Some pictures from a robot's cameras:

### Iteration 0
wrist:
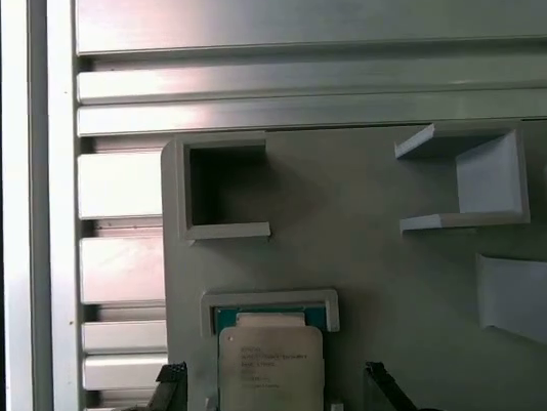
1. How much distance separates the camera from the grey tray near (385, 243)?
18.7 centimetres
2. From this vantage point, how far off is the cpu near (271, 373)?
16.4 centimetres

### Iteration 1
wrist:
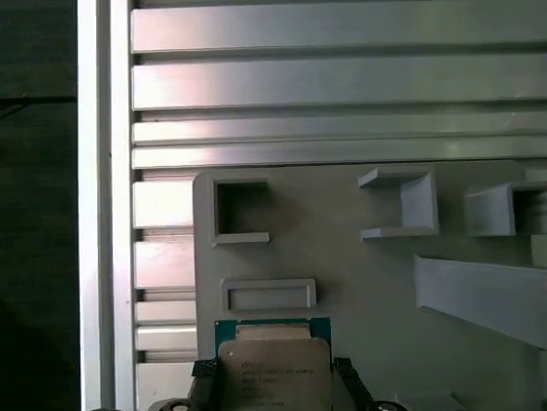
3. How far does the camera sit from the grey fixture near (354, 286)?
26.3 centimetres

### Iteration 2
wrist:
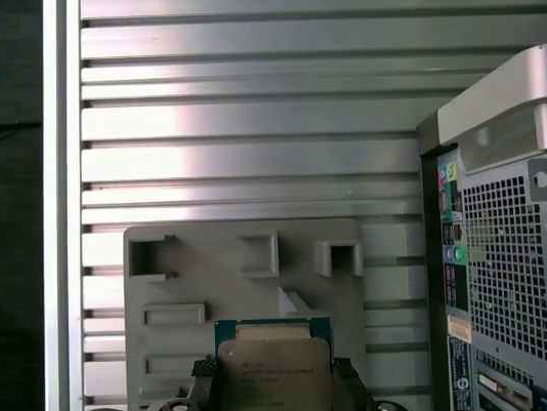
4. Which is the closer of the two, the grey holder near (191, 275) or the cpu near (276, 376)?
the cpu

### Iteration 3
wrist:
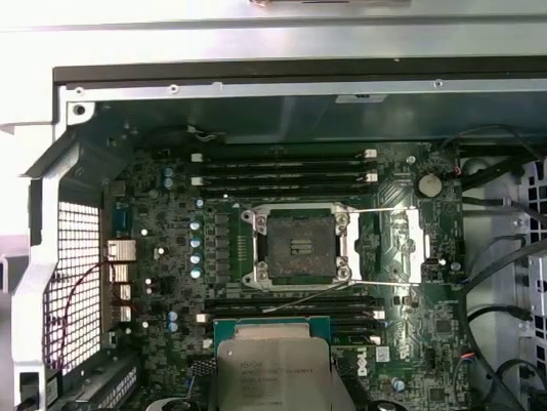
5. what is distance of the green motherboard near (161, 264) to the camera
35.0 centimetres

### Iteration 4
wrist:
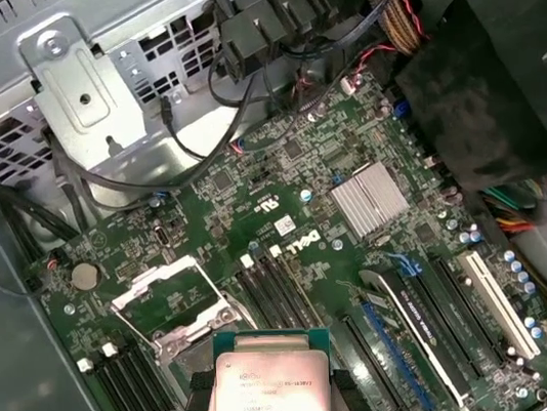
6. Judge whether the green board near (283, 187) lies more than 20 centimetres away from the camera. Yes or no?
yes
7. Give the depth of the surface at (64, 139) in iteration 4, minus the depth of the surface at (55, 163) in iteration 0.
3.2 centimetres
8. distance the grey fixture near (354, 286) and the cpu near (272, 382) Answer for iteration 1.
12.4 centimetres
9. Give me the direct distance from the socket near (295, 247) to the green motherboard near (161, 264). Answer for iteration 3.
11.8 centimetres
